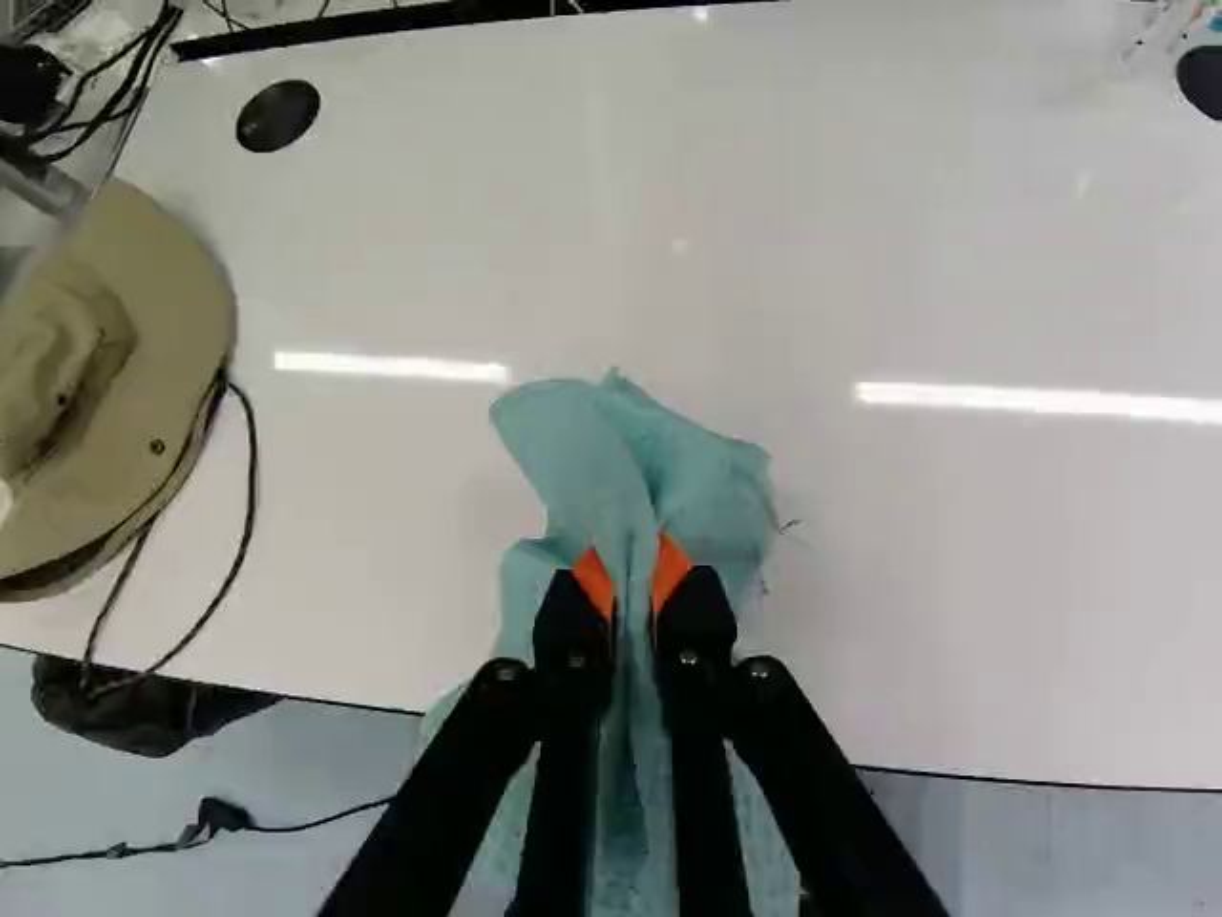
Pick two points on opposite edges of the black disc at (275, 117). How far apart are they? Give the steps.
Real span ≈ 8.7 cm
Opposite edges: (245, 148), (309, 85)
Span in pixels = √((309 − 245)² + (148 − 85)²) = 90 px
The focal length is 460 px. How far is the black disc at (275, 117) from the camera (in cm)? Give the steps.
Depth = focal length × real span / span in pixels = 460 × 8.7 / 90 = 44.5 cm
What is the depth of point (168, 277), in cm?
36.5
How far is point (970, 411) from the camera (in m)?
0.293
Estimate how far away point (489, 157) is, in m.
0.385
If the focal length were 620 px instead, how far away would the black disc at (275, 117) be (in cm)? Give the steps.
Depth = focal length × real span / span in pixels = 620 × 8.7 / 90 = 59.9 cm
